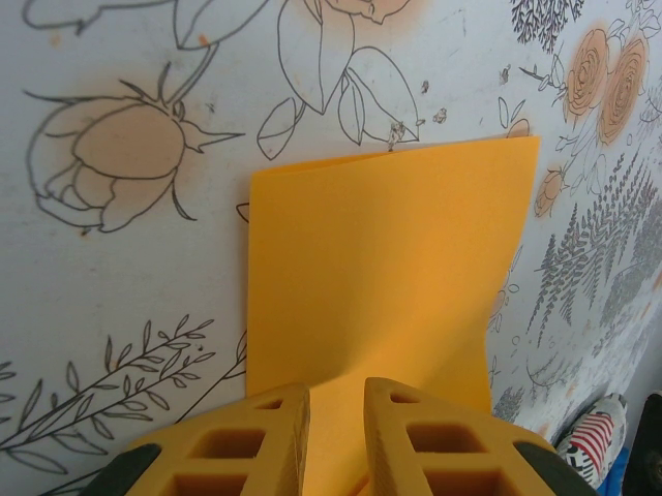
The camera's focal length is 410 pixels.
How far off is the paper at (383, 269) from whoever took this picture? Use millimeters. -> 93 millimeters
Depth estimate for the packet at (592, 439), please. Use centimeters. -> 32.6 centimeters
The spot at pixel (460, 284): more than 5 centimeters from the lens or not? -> yes
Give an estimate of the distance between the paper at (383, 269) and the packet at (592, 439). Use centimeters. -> 34.3 centimeters
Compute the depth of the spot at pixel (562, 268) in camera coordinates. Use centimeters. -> 18.5 centimeters
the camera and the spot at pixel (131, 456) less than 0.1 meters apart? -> yes
